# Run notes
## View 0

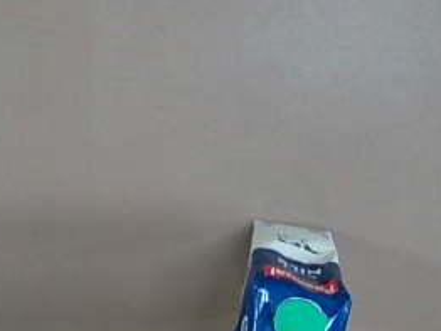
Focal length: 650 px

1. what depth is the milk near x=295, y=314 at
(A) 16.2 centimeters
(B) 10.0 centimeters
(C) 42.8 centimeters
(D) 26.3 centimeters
C
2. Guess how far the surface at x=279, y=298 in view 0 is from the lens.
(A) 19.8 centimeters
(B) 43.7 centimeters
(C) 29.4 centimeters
B
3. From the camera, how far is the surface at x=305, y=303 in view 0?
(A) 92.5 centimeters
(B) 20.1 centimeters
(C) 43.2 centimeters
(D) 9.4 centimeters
C
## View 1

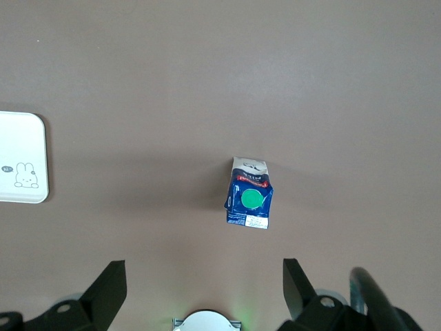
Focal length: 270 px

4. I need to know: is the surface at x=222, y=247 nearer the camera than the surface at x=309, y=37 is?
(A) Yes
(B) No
B
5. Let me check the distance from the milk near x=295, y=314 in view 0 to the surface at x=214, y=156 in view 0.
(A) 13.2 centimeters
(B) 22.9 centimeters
B
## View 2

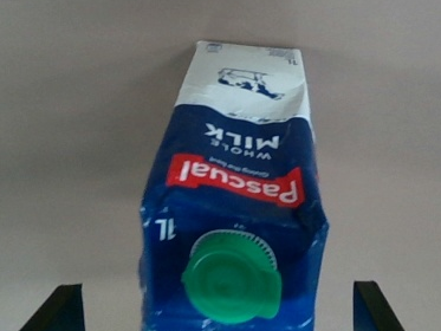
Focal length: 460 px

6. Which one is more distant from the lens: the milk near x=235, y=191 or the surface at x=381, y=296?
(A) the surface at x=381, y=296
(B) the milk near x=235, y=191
B
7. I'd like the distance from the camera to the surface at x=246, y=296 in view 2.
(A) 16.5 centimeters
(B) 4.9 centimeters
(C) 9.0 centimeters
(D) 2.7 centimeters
A
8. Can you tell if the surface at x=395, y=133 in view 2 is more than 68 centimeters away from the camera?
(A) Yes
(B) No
B
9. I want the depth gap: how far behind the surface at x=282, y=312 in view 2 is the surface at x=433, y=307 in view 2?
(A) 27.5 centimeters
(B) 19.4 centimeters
A
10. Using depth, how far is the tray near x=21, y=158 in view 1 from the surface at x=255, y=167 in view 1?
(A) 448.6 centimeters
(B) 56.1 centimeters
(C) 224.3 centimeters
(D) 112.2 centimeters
B
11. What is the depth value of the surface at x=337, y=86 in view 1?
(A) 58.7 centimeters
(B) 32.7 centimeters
A
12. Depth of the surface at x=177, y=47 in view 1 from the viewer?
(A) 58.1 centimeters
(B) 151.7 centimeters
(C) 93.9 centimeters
A
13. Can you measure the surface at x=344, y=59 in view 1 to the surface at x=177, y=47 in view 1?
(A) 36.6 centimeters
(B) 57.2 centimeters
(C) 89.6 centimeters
A
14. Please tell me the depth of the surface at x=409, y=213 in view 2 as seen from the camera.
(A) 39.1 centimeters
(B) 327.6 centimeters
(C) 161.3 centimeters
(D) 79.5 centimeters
A
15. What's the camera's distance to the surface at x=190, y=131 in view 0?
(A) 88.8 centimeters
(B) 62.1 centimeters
B
